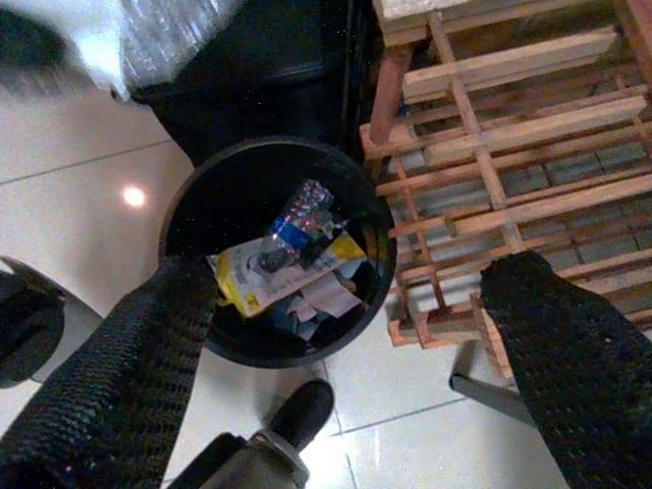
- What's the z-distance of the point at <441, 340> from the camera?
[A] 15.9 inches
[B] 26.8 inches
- [A]
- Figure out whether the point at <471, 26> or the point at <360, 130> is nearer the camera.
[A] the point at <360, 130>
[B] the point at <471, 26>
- [B]
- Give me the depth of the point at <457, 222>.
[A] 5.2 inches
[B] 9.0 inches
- [B]
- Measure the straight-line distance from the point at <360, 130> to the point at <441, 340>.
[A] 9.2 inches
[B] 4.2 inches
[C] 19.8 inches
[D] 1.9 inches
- [A]
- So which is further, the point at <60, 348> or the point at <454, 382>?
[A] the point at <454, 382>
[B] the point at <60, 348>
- [A]
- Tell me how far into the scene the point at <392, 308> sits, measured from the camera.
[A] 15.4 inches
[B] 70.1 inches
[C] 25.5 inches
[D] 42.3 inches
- [C]
